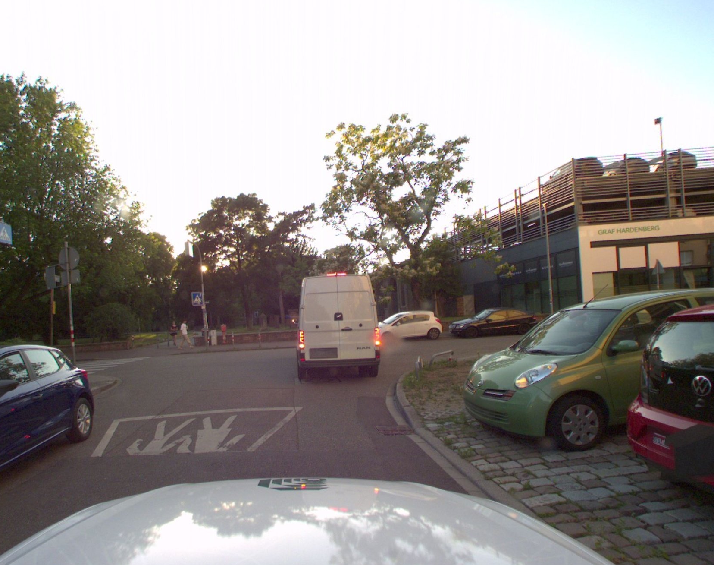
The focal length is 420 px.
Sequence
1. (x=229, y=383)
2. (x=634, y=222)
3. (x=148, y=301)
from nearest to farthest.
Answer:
(x=229, y=383), (x=634, y=222), (x=148, y=301)

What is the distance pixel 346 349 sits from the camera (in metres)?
9.76

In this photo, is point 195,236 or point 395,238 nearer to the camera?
point 395,238

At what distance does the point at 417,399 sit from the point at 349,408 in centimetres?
116

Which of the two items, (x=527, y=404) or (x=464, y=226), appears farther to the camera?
(x=464, y=226)

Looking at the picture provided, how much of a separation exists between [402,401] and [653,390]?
4.17 m

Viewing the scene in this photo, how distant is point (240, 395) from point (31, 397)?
446 cm

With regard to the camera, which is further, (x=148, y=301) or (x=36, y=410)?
(x=148, y=301)

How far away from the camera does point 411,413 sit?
647 cm

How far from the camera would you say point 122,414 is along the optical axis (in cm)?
680

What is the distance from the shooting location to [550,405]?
15.7ft

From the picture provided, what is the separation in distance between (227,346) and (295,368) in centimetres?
1266

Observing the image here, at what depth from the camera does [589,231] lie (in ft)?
90.8

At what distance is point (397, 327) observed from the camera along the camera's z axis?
22639 mm

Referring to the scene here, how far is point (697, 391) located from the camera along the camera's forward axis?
3.15m

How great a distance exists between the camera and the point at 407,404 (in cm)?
695

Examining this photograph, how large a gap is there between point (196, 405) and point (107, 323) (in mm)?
22542

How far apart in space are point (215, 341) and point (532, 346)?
22.3 metres

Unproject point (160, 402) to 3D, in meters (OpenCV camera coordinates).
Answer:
(-3.97, 2.35, 7.71)

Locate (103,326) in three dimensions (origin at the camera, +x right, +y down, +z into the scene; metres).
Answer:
(-16.88, 2.82, 25.24)

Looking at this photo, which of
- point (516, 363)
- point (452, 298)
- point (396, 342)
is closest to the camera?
point (516, 363)

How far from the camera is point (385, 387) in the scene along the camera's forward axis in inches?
362

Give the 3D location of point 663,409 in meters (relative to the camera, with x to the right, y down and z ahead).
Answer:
(2.16, 0.92, 3.38)
